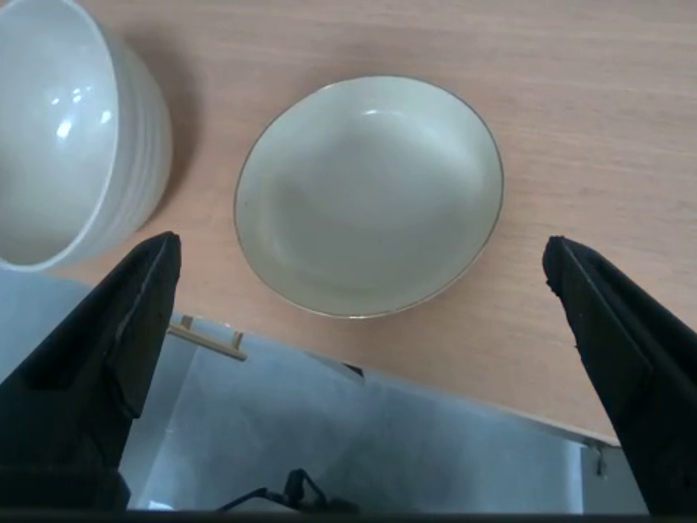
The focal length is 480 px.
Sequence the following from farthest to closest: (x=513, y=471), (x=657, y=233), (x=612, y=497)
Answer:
(x=513, y=471) → (x=612, y=497) → (x=657, y=233)

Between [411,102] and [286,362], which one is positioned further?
[286,362]

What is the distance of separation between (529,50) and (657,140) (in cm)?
8.1

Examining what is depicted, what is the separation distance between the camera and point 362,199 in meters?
0.253

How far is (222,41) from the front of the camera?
12.15 inches

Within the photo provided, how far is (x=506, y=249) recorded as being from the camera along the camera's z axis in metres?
0.222

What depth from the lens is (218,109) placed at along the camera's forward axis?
0.289 metres

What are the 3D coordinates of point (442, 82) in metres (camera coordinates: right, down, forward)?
(0.051, -0.099, 0.261)

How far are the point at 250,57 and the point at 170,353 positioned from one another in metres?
0.856

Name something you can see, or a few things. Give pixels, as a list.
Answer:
- dish (368, 196)
- bowl (58, 131)

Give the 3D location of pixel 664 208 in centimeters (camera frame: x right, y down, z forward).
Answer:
(13.8, -2.3, 21.1)

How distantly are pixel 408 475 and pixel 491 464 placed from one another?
155 mm

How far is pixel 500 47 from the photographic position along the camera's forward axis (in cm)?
26.3

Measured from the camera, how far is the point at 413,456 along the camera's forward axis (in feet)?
3.003

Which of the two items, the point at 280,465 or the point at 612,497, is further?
the point at 280,465

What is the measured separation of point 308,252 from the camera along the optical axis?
0.252 m

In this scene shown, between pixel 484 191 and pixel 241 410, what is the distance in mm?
917

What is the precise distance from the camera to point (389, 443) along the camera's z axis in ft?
3.059
